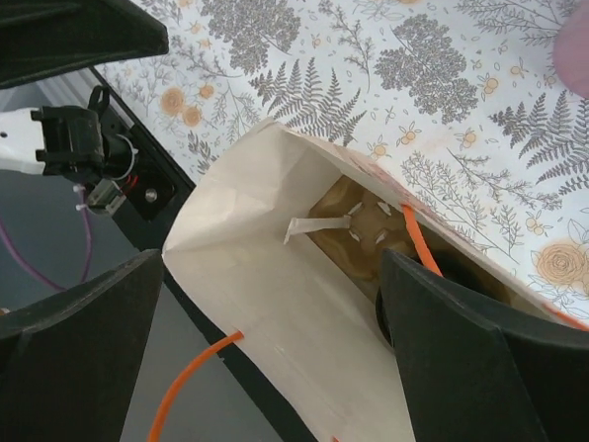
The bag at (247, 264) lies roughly 13.6 centimeters from the fingertips.
